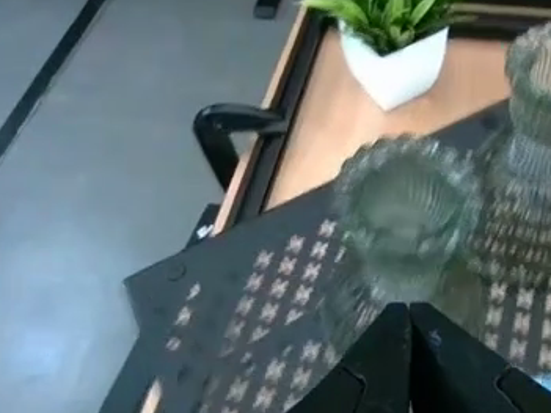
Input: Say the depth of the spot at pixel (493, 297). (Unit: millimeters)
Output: It's roughly 199 millimeters from the lens.
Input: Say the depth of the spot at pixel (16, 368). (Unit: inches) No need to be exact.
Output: I'd say 52 inches.
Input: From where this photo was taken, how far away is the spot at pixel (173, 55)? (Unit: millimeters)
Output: Estimated at 1872 millimeters.
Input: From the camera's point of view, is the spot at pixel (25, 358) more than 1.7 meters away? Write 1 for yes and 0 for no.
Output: 0
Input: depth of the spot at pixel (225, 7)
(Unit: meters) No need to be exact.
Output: Close to 1.98 meters.
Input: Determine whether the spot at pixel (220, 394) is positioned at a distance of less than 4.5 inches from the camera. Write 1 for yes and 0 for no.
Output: 0
